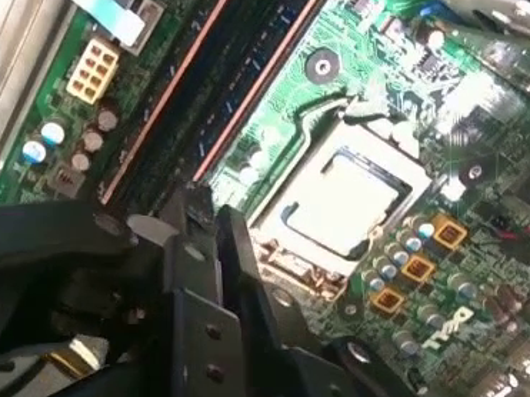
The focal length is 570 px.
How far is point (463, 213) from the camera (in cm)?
22.5
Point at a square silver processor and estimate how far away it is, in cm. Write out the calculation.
Location: (357, 184)
Endpoints: (294, 253), (392, 145)
Size in pixels = √((392 − 294)² + (253 − 145)²) = 146 px
Actual size ≈ 5.5 cm
Depth = focal length × actual size / size in pixels = 570 × 5.5 / 146 = 21.5 cm
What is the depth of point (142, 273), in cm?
11.1
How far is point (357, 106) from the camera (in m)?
0.201
